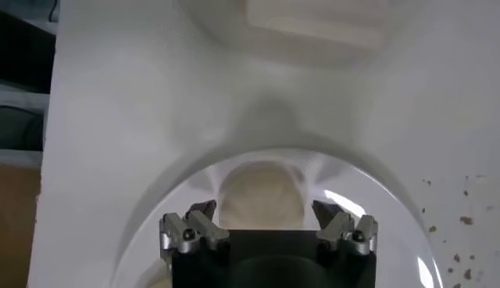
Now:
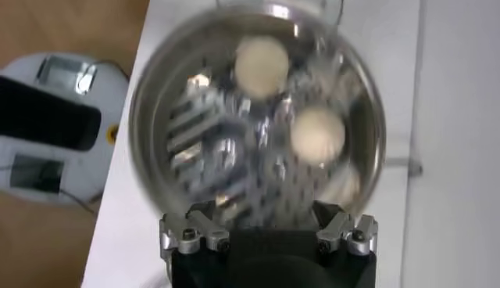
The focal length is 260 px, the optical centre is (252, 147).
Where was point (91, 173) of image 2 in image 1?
hidden
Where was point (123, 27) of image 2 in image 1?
out of view
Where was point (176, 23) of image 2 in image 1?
out of view
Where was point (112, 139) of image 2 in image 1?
hidden
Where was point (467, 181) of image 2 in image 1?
out of view
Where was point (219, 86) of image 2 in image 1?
out of view
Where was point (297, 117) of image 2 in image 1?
out of view
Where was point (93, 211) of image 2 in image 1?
hidden
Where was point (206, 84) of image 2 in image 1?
out of view
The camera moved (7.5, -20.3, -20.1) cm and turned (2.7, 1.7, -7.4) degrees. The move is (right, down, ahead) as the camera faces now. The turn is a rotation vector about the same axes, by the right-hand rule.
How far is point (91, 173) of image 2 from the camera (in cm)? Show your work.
Match in image 1: hidden, so can't triangulate
Depth by eye ≈ 94.8 cm
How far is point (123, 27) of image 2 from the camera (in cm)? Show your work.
Match in image 1: out of view, so can't triangulate
Depth by eye ≈ 127.7 cm
